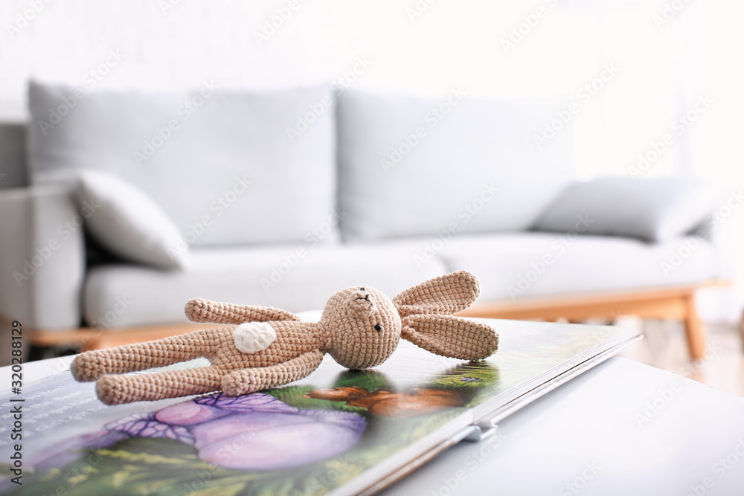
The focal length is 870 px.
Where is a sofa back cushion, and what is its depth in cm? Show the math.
Pixel: (200, 155)
Opposite edges: (30, 124), (334, 180)
Apparent size = √((334 - 30)² + (180 - 124)²) = 309 px
Physical size ≈ 71.5 cm
Distance = focal length · physical size / apparent size = 870 · 71.5 / 309 = 201.3 cm
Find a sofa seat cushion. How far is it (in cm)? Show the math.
Pixel: (250, 279)
Opposite edges: (83, 297), (437, 262)
Apparent size = √((437 - 83)² + (297 - 262)²) = 356 px
Physical size ≈ 66.2 cm
Distance = focal length · physical size / apparent size = 870 · 66.2 / 356 = 161.8 cm
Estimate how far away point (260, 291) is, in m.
1.596
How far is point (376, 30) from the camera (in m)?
2.793
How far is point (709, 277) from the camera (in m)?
2.104
